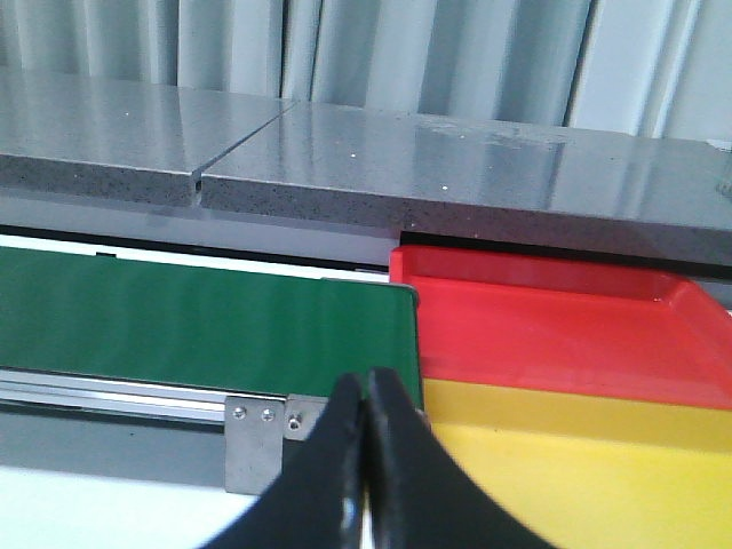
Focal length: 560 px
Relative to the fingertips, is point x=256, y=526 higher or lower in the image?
In the image, point x=256, y=526 appears lower than the fingertips.
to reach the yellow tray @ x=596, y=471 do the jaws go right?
yes
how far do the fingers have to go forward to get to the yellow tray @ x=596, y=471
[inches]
8.0 in or so.
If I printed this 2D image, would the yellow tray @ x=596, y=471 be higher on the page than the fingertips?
No.
